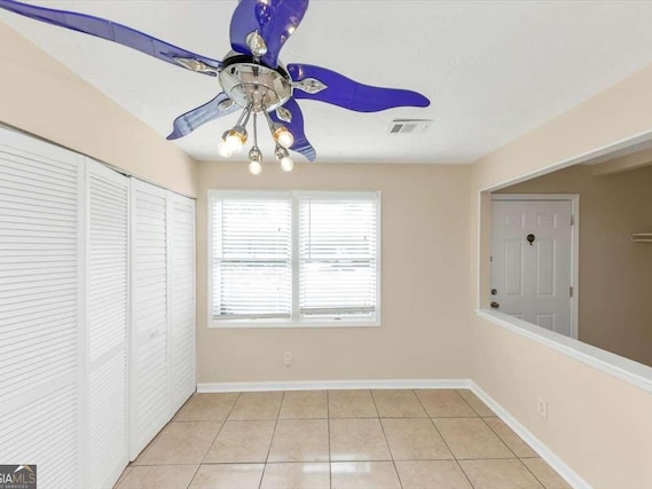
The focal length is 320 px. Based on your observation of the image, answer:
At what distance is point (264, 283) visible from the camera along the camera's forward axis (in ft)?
11.1

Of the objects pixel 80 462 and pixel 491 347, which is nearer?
pixel 80 462

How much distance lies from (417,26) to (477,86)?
661 mm

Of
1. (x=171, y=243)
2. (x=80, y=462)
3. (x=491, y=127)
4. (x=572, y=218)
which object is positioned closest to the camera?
(x=80, y=462)

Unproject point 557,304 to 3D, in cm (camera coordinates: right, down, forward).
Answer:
(244, 63, 329)

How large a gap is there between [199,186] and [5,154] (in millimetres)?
2043

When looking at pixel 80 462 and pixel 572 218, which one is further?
pixel 572 218

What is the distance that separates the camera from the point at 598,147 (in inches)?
70.6

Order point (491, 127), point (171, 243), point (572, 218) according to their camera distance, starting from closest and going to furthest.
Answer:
point (491, 127)
point (171, 243)
point (572, 218)

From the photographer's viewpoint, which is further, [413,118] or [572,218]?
[572,218]

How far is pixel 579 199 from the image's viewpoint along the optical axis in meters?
3.27

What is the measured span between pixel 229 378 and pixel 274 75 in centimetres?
322

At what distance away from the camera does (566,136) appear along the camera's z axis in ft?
6.66

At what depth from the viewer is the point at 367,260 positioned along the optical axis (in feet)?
11.2

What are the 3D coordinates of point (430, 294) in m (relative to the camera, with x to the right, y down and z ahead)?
(1.15, 0.56, 3.45)

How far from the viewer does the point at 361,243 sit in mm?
3425

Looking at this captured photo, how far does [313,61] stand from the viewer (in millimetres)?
1505

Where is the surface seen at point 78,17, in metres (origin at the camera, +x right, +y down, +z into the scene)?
(-0.62, -0.57, 0.80)

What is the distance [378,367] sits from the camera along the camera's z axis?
135 inches

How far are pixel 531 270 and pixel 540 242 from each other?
0.32 meters

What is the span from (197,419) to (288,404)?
82 cm

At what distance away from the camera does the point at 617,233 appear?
3.25 meters

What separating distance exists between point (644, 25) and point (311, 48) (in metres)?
1.35
